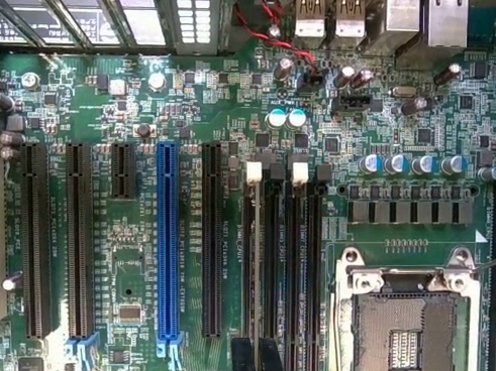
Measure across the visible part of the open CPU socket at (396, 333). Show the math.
Real size ≈ 7.6 cm
Edges: (330, 333), (478, 333)
Size in pixels = 478 − 330 = 148 px
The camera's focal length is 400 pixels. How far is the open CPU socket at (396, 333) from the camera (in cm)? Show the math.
Depth = focal length × real size / size in pixels = 400 × 7.6 / 148 = 20.5 cm
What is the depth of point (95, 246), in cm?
18.9
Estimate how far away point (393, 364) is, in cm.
19.6
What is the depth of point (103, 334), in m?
0.191
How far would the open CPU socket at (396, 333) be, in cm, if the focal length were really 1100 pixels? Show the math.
Depth = focal length × real size / size in pixels = 1100 × 7.6 / 148 = 56.5 cm
